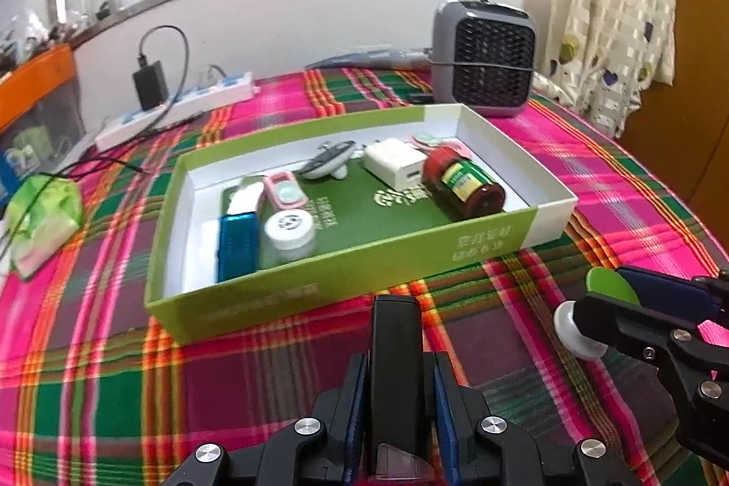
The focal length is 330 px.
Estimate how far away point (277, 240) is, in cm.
16.3
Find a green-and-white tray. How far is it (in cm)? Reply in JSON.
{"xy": [344, 279], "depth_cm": 15.0}
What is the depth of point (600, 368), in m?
0.14
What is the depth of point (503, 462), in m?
0.06
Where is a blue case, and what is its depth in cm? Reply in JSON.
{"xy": [237, 247], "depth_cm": 15.6}
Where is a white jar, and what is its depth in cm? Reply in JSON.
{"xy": [291, 230], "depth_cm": 16.7}
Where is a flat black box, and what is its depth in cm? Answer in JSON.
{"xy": [395, 359], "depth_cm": 10.5}
